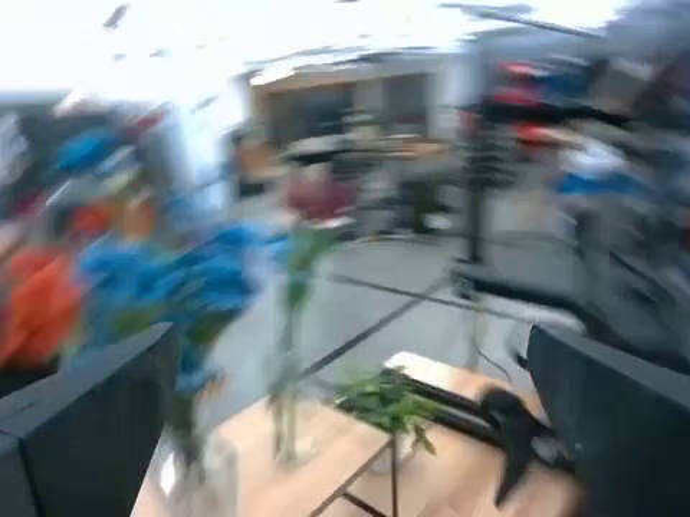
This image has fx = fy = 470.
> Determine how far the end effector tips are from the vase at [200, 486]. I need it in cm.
Roughly 37 cm.
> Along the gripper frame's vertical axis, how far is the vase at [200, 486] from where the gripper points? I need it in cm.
Down 27 cm.
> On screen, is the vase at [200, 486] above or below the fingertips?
Below.
